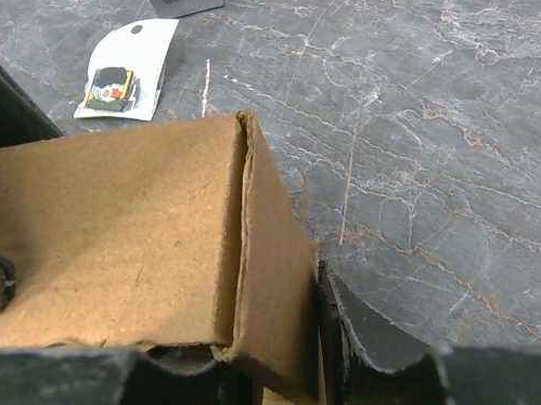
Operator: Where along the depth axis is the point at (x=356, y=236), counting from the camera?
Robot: 0.168m.
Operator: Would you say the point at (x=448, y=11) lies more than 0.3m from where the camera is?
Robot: No.
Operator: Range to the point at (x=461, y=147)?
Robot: Approximately 0.177m.
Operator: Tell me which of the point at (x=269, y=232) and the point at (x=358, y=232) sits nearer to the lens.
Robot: The point at (x=269, y=232), by the look of it.
